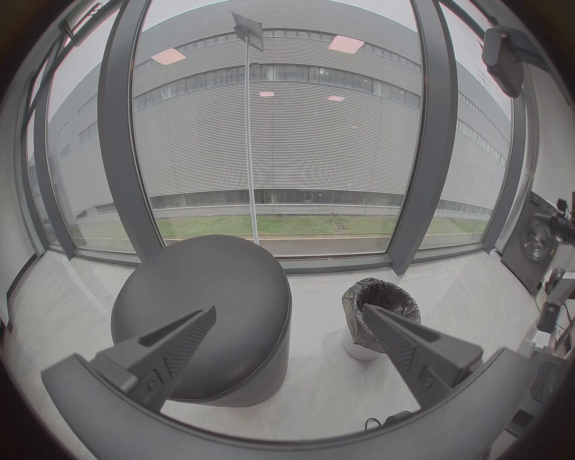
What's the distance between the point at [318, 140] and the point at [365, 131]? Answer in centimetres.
Estimated: 22.1 cm.

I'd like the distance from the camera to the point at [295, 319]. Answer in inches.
The point at [295, 319] sits about 24.2 in away.

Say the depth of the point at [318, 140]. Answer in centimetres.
Depth: 59.5 cm.

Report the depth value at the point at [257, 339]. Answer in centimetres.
The point at [257, 339] sits about 15.8 cm away.

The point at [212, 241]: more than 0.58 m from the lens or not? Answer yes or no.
no

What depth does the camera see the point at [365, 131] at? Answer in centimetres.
The point at [365, 131] sits about 57.2 cm away.

